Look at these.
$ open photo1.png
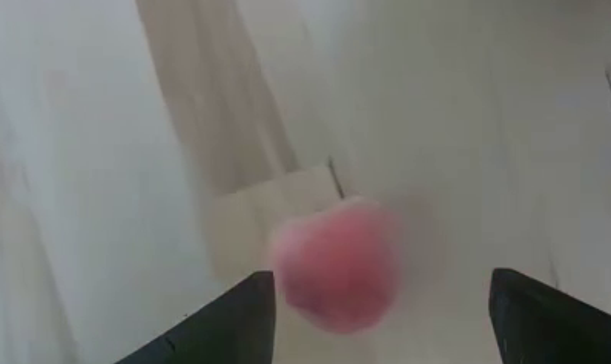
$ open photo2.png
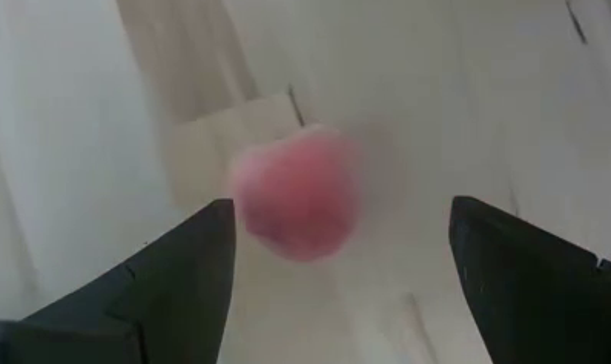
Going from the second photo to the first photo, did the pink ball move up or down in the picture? down
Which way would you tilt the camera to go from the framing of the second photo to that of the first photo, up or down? up
